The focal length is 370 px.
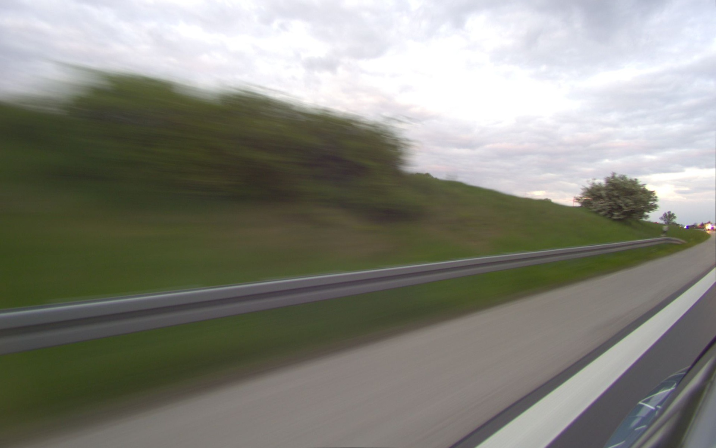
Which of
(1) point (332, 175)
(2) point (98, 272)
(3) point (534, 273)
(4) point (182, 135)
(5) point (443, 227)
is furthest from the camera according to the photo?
(5) point (443, 227)

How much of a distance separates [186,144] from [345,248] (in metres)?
4.81

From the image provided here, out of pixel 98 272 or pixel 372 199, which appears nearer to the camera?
pixel 98 272

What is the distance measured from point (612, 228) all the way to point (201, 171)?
26.9 metres

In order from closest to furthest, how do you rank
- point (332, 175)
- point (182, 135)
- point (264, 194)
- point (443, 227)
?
point (182, 135), point (264, 194), point (332, 175), point (443, 227)

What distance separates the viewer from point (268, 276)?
659 cm

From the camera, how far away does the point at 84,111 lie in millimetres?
8434

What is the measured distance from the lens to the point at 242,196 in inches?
403

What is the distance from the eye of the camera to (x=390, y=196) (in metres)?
13.0

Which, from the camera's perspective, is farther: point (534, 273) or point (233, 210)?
point (233, 210)

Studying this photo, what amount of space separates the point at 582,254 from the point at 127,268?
11308 millimetres

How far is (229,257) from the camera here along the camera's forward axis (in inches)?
286

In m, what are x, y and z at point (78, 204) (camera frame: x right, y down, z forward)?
(-5.64, -0.30, 7.60)

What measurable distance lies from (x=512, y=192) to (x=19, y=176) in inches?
1038

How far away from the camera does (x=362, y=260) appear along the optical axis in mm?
8617

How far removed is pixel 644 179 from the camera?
3404 cm

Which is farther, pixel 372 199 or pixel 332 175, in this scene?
pixel 332 175

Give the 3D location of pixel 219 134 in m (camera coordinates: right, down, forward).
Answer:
(-3.49, -2.14, 9.68)

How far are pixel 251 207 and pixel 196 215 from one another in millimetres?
1571

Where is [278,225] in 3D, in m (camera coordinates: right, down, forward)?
(-1.93, 0.15, 9.60)

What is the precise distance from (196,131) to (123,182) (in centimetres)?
250

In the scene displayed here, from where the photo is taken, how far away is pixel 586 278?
9526mm

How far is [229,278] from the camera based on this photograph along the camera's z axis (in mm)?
6290
